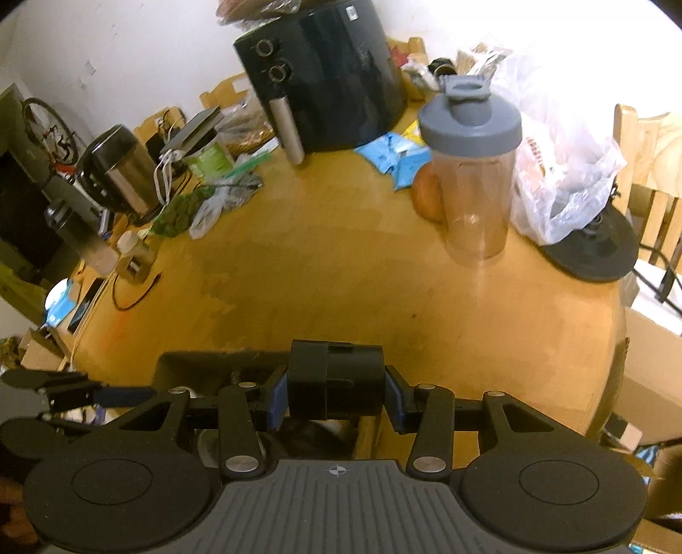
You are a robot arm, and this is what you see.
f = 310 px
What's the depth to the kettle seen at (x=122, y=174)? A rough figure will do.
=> Approx. 61 cm
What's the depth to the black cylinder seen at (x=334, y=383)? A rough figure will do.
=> Approx. 11 cm
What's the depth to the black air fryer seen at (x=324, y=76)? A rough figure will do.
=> Approx. 44 cm
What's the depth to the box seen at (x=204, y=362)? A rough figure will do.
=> Approx. 31 cm
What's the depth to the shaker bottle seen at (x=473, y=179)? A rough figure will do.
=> Approx. 24 cm
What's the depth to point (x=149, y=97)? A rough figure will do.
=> Approx. 109 cm
